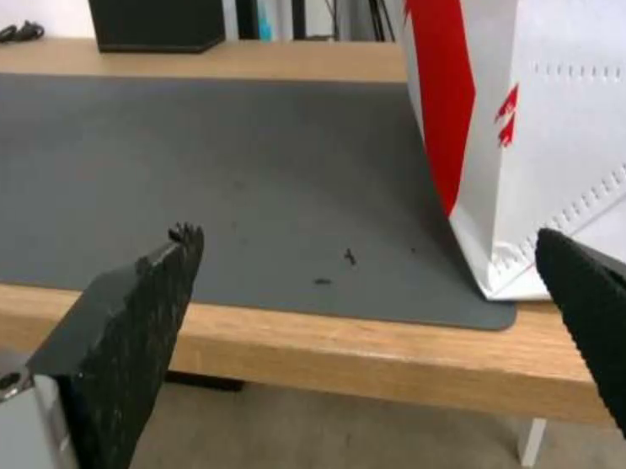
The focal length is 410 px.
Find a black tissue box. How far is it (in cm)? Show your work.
Location: (156, 10)
Endpoints: (92, 15), (222, 11)
Size in pixels = √((222 - 92)² + (15 - 11)²) = 130 px
Physical size ≈ 23.0 cm
Distance from the camera = focal length × physical size / size in pixels = 410 × 23.0 / 130 = 72.5 cm
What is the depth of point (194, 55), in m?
0.74
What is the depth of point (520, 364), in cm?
20.9
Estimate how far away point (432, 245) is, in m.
0.28
